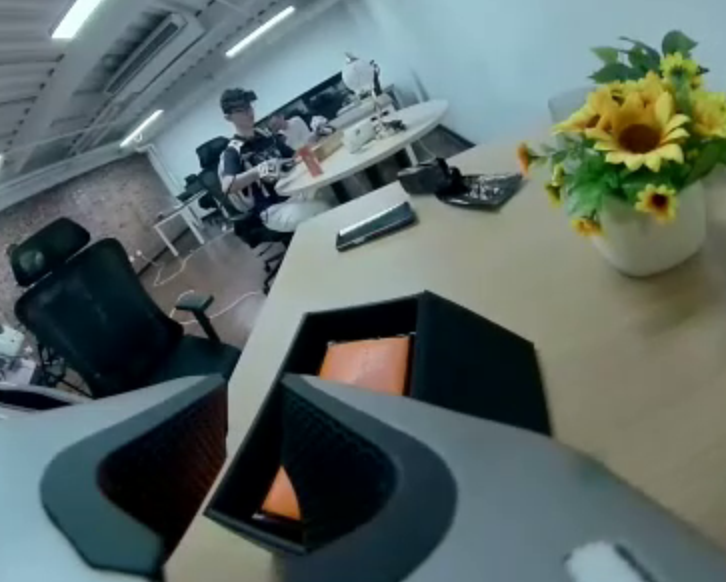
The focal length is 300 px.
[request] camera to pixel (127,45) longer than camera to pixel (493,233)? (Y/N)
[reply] Y
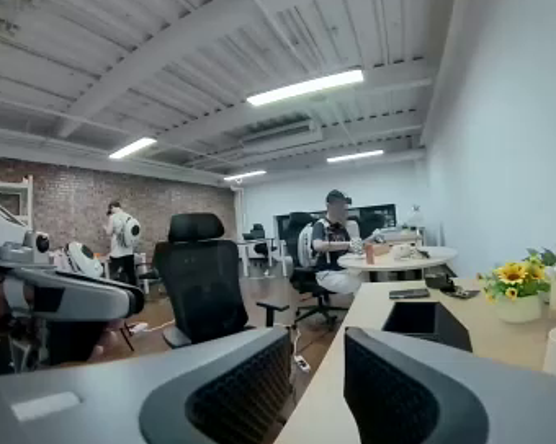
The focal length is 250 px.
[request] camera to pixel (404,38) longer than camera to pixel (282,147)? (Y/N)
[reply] N
